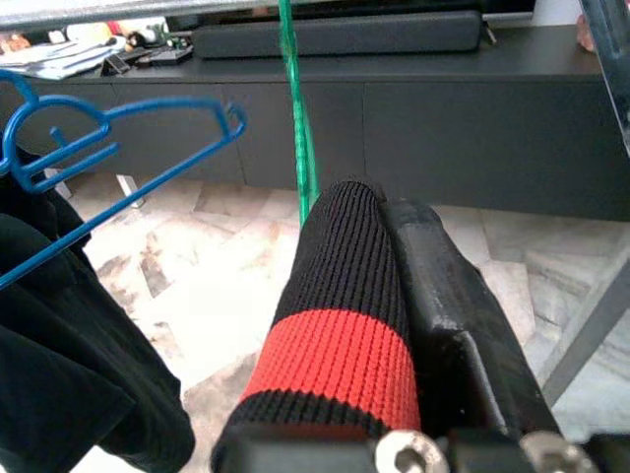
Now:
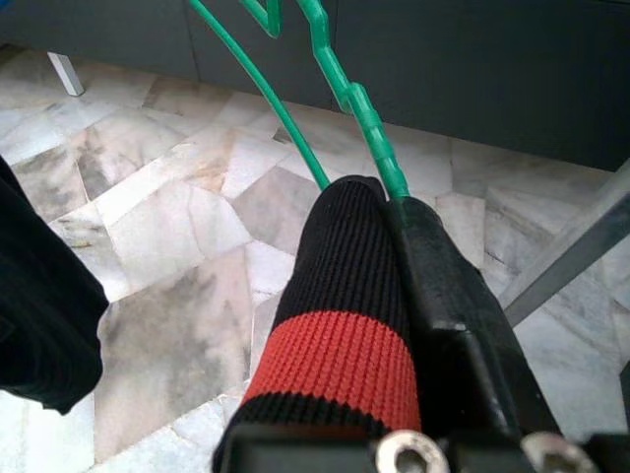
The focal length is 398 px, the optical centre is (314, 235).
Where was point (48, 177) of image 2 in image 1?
[116, 281]
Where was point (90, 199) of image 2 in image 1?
[153, 297]
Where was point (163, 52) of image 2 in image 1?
[215, 164]
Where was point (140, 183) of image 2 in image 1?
[196, 279]
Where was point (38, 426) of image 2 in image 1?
out of view
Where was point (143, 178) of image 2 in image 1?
[198, 274]
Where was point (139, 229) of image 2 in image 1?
[198, 321]
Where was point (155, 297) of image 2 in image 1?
[217, 386]
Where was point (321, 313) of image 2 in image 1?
moved
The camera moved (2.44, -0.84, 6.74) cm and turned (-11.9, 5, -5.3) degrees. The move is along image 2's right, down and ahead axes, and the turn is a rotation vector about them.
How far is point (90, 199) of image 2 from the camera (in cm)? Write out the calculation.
Same point in image 1: (153, 297)
Lens distortion: small
With the camera's turn undone = (153, 297) rotated by (11.9, -5, 5.3) degrees = (111, 197)
Shift in x = 111 - 90 = 21 px
Pixels from centre = 111 - 314 = -203 px
Depth = (focal length * move right - pixels from centre * move ahead) / shift = (398 * 2.44 - (-203) * 6.74) / 21 = (971.12 - (-1368.22)) / 21 = 2339.34 / 21 = 111.4 cm
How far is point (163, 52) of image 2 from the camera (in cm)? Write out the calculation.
Same point in image 1: (215, 164)
Lens distortion: small
With the camera's turn undone = (215, 164) rotated by (11.9, -5, 5.3) degrees = (181, 59)
Shift in x = 181 - 163 = 18 px
Pixels from centre = 181 - 314 = -133 px
Depth = (focal length * move right - pixels from centre * move ahead) / shift = (398 * 2.44 - (-133) * 6.74) / 18 = (971.12 - (-896.42)) / 18 = 1867.54 / 18 = 103.8 cm
